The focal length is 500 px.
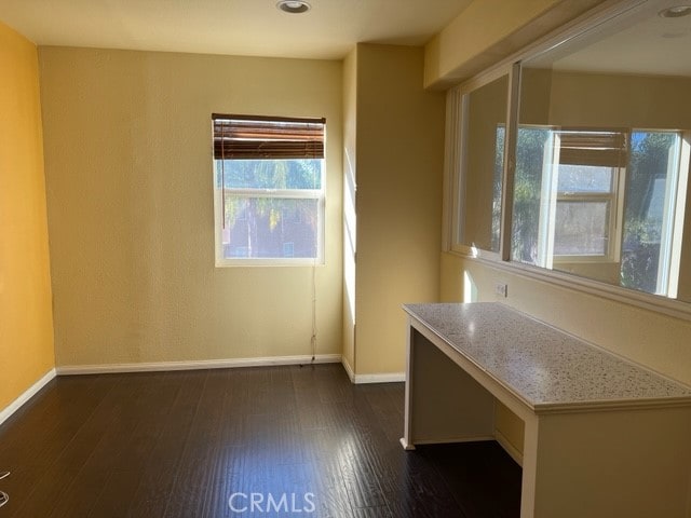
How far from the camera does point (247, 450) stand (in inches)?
109

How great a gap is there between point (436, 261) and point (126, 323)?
8.20ft

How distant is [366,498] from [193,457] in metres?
0.99

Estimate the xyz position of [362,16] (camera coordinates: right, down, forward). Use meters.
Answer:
(0.10, -1.48, 3.04)

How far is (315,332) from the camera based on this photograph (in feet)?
13.9

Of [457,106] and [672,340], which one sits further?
[457,106]

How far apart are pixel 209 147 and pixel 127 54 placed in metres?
0.89

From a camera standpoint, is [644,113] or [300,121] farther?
[300,121]

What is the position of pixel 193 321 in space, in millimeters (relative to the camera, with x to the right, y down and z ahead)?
(-1238, 507, 4062)

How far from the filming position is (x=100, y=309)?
3926 millimetres

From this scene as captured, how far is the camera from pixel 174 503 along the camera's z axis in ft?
7.55

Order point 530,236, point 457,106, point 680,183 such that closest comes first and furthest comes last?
point 680,183, point 530,236, point 457,106

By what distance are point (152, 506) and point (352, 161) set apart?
2.56m

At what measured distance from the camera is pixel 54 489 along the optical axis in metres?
2.40

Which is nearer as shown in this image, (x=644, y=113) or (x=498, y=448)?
(x=644, y=113)

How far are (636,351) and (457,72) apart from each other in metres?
2.06

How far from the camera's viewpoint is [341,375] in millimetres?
3984

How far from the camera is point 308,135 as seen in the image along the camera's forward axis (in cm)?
406

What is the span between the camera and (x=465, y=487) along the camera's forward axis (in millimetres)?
2461

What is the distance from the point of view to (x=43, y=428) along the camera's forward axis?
3027 mm

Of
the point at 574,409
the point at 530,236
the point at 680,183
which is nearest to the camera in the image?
the point at 574,409

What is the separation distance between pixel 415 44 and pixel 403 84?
283mm

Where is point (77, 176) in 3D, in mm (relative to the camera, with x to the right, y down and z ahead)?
(-2039, -628, 3783)
